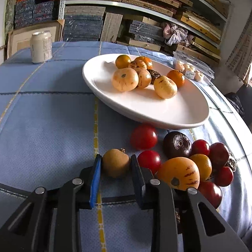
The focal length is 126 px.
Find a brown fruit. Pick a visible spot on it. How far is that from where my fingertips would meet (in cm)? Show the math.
Where the fingertips would meet: at (116, 159), depth: about 13.1 cm
Brown fruit: at (116, 163), depth: about 11.0 cm
Ahead = object depth - fingertip depth = 11.0 - 13.1 = -2.1 cm
Right of the fingertips: about 0.0 cm
Down from the fingertips: about -0.2 cm
Distance = sqrt(ahead^2 + right^2 + down^2) = sqrt((-2.1)^2 + 0.0^2 + (-0.2)^2) = 2.1 cm
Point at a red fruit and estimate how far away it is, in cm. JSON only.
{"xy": [149, 160], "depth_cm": 11.6}
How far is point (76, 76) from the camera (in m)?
0.236
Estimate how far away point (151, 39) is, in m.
1.031
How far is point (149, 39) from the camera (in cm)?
103.0
